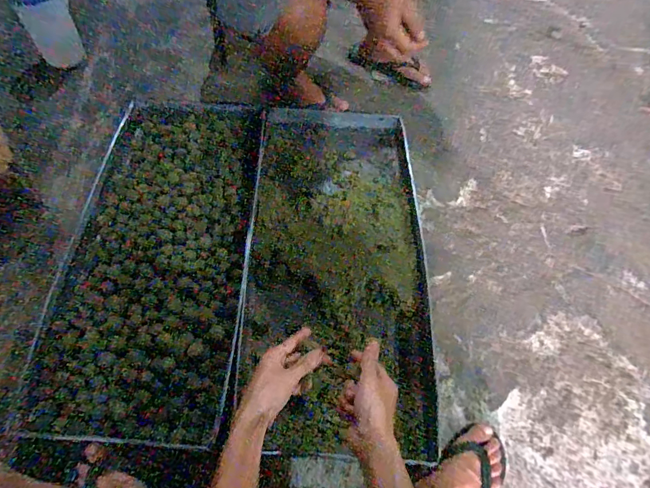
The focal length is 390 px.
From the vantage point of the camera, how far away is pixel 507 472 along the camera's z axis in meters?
0.708

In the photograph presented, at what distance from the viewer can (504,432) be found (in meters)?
0.740

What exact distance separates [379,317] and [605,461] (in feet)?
1.497

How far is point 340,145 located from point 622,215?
695mm

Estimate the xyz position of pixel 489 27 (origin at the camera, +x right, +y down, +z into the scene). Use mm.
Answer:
(531, -708, 1331)

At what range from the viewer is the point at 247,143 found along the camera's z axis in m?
0.947

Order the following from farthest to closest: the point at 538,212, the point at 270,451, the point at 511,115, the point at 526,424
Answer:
the point at 511,115 > the point at 538,212 > the point at 526,424 > the point at 270,451

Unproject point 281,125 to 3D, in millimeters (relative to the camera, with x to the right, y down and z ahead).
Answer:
(-114, -303, 1000)

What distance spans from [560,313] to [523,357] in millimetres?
132

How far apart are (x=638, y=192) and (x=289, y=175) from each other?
857mm

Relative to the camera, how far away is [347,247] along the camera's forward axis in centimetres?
86.3

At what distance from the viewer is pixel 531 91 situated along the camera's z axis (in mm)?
1197

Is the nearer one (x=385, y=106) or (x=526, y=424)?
(x=526, y=424)

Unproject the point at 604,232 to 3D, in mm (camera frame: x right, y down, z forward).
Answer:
(648, -27, 967)

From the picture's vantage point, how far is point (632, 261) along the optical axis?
92.4 cm

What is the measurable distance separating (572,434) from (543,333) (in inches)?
7.34

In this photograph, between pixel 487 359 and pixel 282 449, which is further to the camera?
pixel 487 359

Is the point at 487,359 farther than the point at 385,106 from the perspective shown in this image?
No

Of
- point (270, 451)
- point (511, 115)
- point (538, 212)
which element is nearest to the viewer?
point (270, 451)

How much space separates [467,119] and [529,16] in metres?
0.574

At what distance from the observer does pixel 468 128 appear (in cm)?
110.8

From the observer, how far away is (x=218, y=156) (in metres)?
0.926

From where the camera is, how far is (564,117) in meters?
1.146
